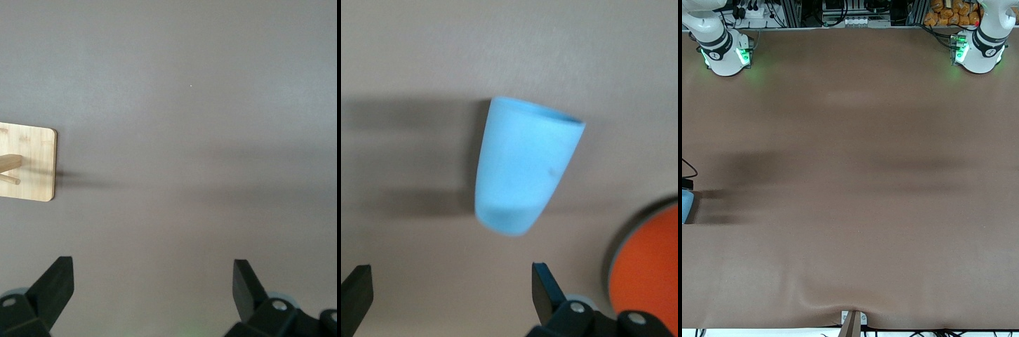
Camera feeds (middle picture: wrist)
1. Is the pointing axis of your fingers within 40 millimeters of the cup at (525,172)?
no
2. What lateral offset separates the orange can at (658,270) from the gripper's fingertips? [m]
right: 0.168 meters
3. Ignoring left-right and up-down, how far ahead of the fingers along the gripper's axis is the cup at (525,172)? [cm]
4.8 centimeters
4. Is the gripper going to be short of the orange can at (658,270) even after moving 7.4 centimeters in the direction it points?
no
